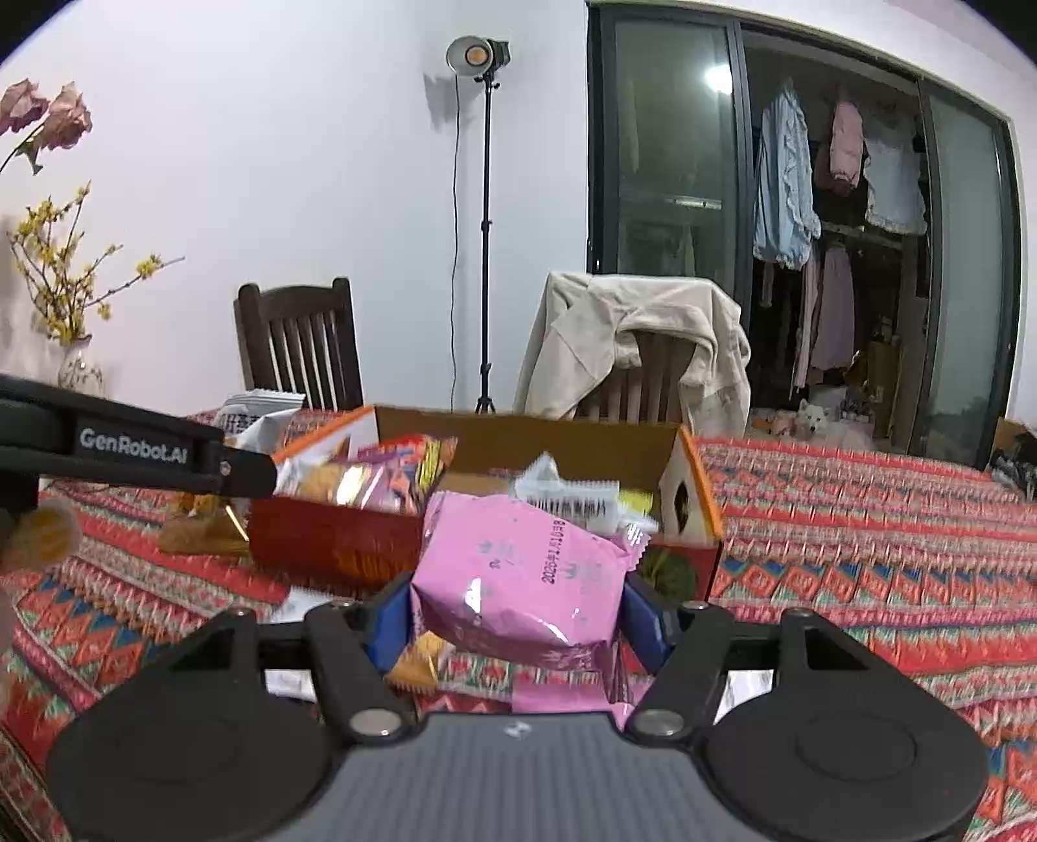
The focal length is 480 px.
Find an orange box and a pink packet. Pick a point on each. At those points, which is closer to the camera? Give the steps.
Orange box: pixel (325, 545), depth ≈ 29.9 cm
Pink packet: pixel (512, 583), depth ≈ 12.5 cm
Compare the depths: 12.5 < 29.9
Closer: pink packet
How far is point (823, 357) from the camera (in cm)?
275.6
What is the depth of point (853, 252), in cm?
256.1
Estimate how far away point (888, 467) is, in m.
0.537
